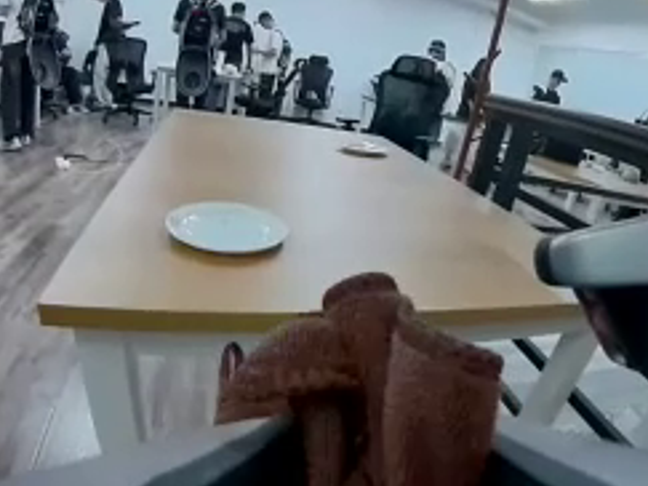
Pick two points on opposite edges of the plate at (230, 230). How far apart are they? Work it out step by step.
Physical size ~ 14.6 cm
Edge pixels: (169, 229), (286, 229)
Apparent size = 286 - 169 = 117 px
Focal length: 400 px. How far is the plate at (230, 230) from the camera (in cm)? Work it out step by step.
Depth = focal length * physical size / apparent size = 400 * 14.6 / 117 = 49.9 cm
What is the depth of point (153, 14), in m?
4.540
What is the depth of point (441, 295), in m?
0.447
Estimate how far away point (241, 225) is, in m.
0.505
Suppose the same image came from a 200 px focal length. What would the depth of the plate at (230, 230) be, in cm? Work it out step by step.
Depth = focal length * physical size / apparent size = 200 * 14.6 / 117 = 25.0 cm
